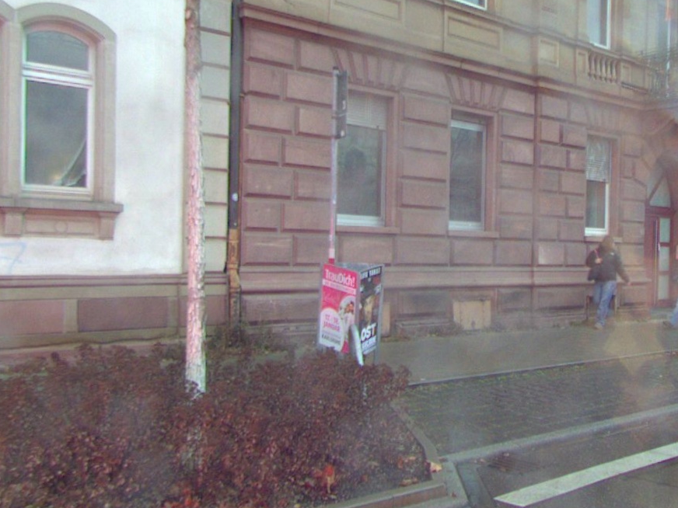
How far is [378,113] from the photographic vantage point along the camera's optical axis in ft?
38.6

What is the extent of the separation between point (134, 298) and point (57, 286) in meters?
0.90

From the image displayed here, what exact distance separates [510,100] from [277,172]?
4975mm

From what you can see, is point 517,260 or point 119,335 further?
point 517,260

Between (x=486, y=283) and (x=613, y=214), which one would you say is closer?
(x=486, y=283)

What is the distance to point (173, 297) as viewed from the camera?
380 inches

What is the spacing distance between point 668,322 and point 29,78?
12.0 m

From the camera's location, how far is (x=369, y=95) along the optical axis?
1165 cm

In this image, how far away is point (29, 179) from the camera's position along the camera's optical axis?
8.84m

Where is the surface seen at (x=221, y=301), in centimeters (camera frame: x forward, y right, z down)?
(998, -150, 59)

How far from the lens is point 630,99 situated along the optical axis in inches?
597

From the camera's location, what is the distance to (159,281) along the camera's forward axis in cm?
957

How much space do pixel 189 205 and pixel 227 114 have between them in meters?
1.26

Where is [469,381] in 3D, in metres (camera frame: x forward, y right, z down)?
(8.76, 1.50, 1.40)

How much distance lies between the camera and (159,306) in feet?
31.3

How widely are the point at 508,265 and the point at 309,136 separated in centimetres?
459

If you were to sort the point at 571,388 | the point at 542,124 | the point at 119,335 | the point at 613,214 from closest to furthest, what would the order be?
the point at 571,388, the point at 119,335, the point at 542,124, the point at 613,214

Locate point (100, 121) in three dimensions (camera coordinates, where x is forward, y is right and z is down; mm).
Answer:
(9166, -2762, -1482)

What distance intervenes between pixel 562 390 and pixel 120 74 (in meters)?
6.23

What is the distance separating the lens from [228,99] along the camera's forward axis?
10.0m

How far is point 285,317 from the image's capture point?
10484mm

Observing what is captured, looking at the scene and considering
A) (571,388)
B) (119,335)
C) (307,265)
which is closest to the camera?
(571,388)
